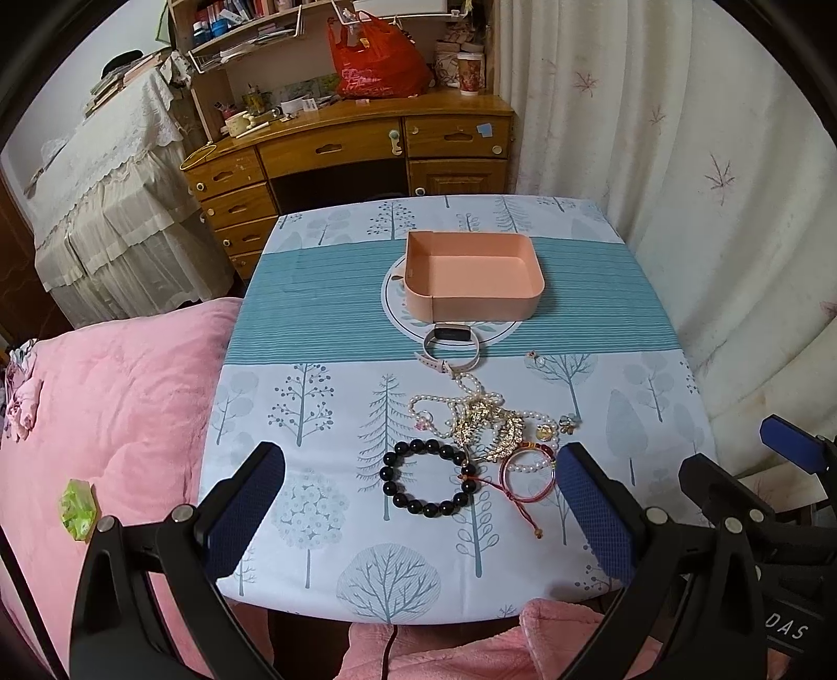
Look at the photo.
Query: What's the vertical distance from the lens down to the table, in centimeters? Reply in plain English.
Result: The camera is 32.3 cm above the table.
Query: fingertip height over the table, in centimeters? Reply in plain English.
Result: The tool tip's height over the table is 19.4 cm.
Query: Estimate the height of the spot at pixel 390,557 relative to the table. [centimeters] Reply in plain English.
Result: The spot at pixel 390,557 is 0.0 cm above the table.
